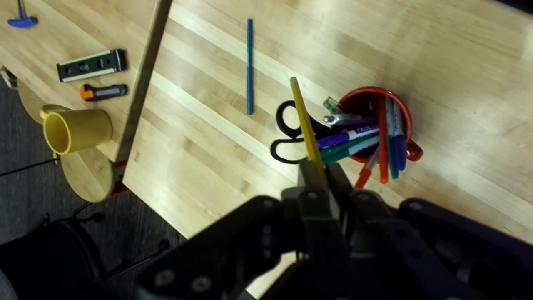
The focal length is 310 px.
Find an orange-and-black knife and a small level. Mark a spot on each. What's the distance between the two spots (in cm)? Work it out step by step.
Orange-and-black knife: at (106, 92), depth: about 64.5 cm
Small level: at (85, 65), depth: about 65.4 cm
Difference across the image: about 7.7 cm
Depth difference = 65.4 - 64.5 = 0.9 cm
Total distance = sqrt(difference across the image^2 + depth difference^2) = sqrt(7.7^2 + 0.9^2) = 7.8 cm
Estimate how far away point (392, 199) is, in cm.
44.3
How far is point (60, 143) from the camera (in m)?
0.653
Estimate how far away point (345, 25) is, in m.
0.421
